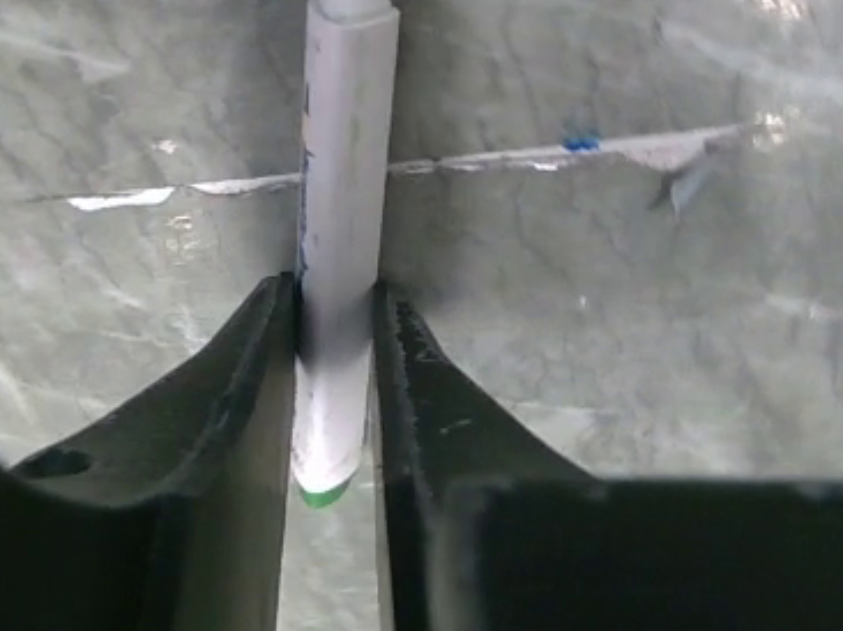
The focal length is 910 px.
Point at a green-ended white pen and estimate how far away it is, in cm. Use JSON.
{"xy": [348, 17], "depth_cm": 11.9}
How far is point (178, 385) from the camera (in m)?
0.098
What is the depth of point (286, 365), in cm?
13.1
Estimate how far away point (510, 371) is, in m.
0.156
